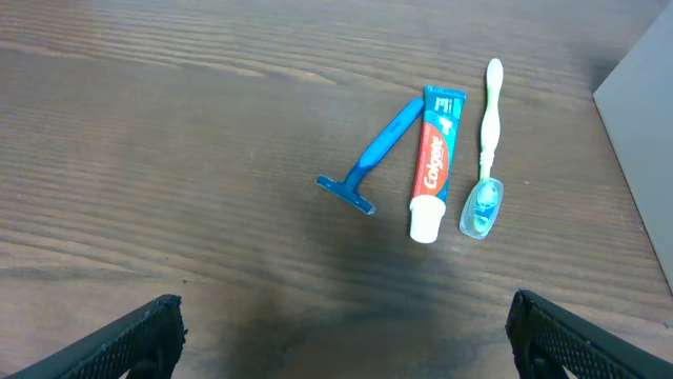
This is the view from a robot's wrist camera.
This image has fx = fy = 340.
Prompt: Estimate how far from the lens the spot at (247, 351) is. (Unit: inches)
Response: 7.0 inches

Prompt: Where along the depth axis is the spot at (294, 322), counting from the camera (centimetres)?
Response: 18.7 centimetres

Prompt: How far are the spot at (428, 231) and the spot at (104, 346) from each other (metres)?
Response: 0.171 metres

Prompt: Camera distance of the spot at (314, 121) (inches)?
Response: 10.6 inches

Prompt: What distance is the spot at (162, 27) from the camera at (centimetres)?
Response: 33.2 centimetres

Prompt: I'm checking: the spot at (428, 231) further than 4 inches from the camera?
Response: yes

